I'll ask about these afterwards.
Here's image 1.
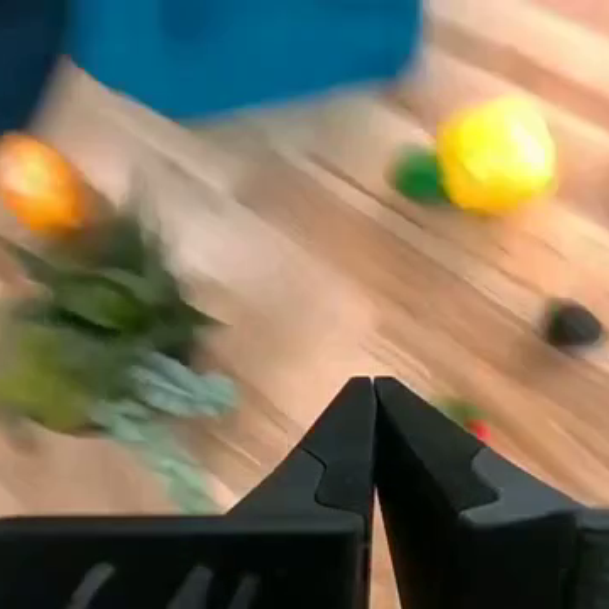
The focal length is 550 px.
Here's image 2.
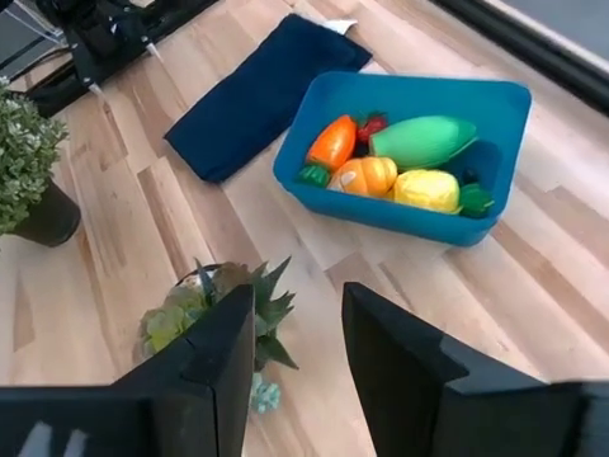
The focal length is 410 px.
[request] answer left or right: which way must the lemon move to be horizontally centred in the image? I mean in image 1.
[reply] Left.
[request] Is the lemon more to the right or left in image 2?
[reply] Right.
